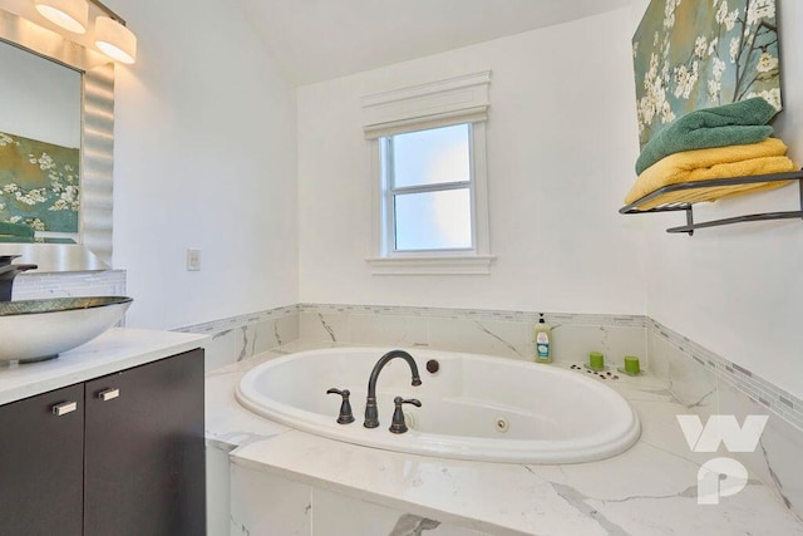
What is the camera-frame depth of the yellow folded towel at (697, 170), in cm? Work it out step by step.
Edge pixels: (627, 192), (797, 165)
True size across the view ~ 39.1 cm
Apparent size = sqrt((797 - 627)**2 + (192 - 165)**2) = 172 px
Focal length ~ 340 px
Depth = focal length * true size / apparent size = 340 * 39.1 / 172 = 77.3 cm
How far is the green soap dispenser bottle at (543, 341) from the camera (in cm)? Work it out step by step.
Edge pixels: (542, 313), (543, 363)
True size across the view ~ 26.7 cm
Apparent size = sqrt((543 - 542)**2 + (363 - 313)**2) = 50 px
Depth = focal length * true size / apparent size = 340 * 26.7 / 50 = 181.6 cm
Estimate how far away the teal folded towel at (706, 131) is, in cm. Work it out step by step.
Edge pixels: (641, 150), (777, 111)
True size across the view ~ 32.2 cm
Apparent size = sqrt((777 - 641)**2 + (150 - 111)**2) = 141 px
Depth = focal length * true size / apparent size = 340 * 32.2 / 141 = 77.6 cm
